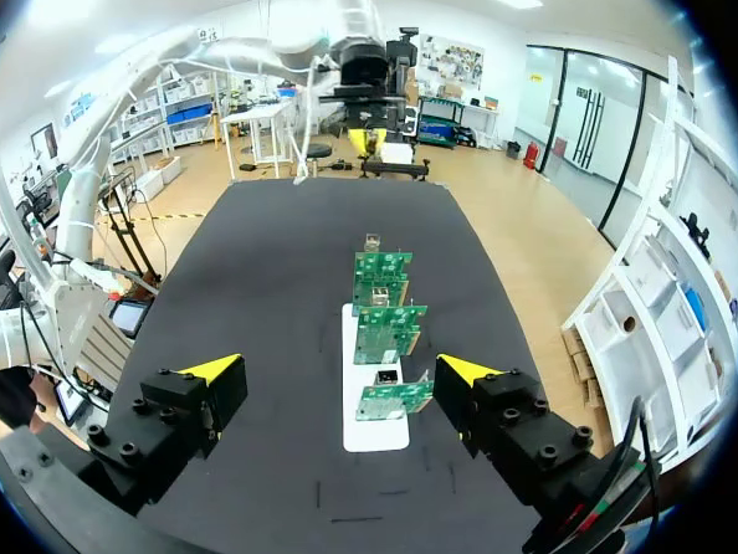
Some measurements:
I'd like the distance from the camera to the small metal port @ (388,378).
7.5 in.
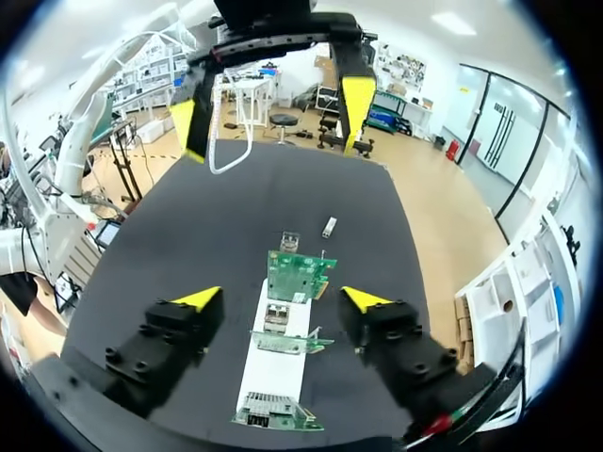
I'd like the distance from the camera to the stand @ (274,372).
8.4 in.
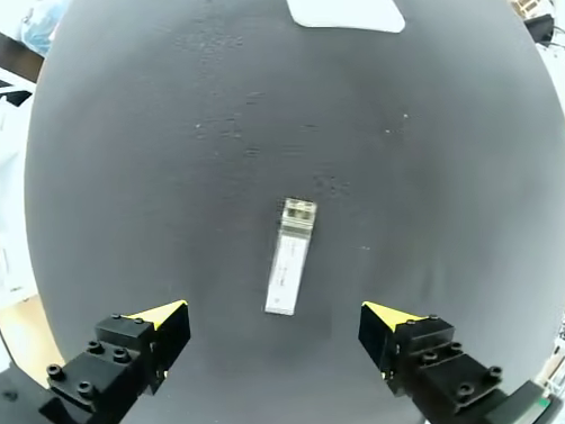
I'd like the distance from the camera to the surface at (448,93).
4.8 in.
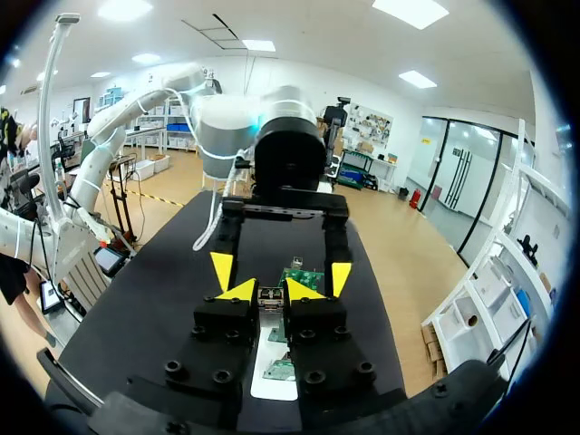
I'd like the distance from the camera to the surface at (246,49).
119.8 in.
